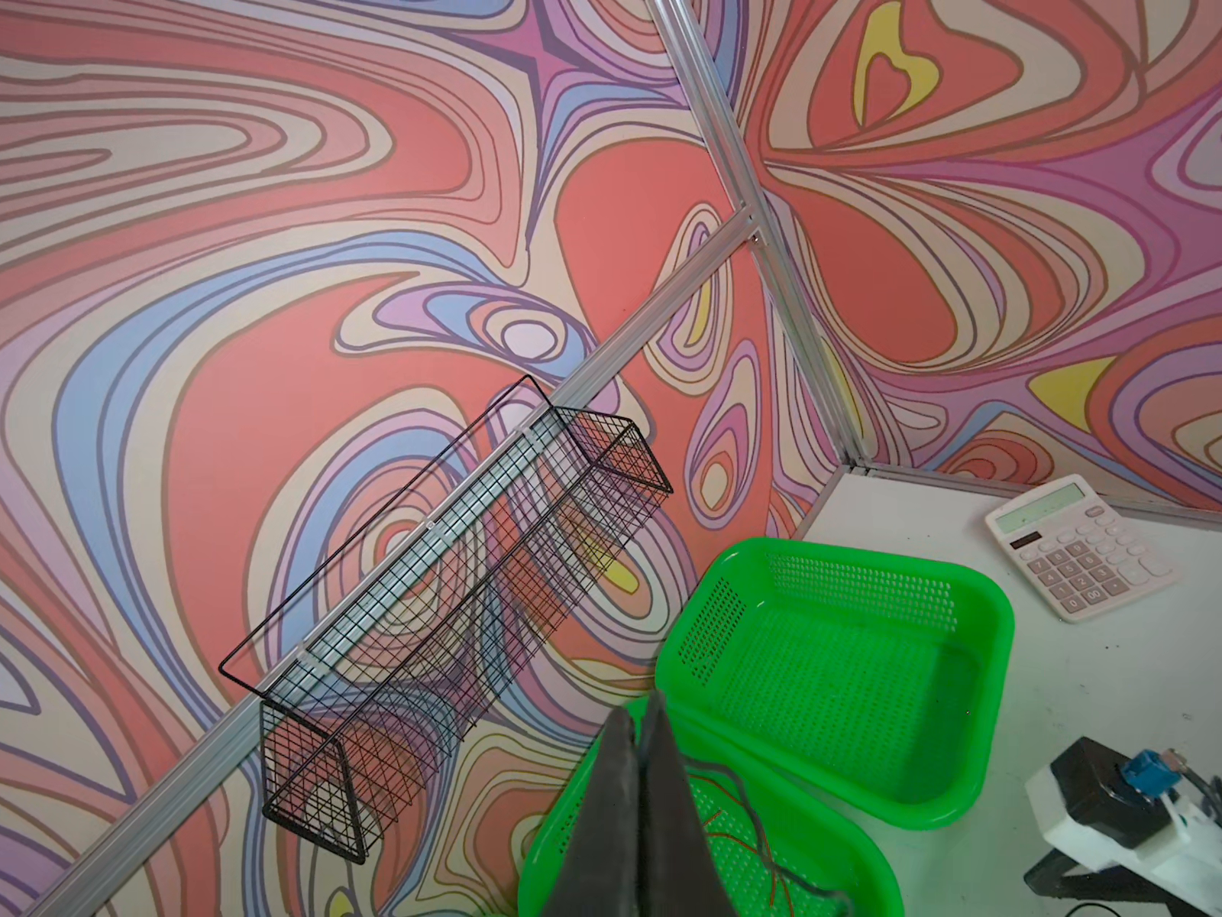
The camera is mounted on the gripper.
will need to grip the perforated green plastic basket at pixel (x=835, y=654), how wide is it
Approx. 269 millimetres
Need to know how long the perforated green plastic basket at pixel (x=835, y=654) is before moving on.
Approx. 377 millimetres
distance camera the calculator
Approx. 597 millimetres
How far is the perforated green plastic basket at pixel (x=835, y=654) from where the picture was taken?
Approx. 676 millimetres
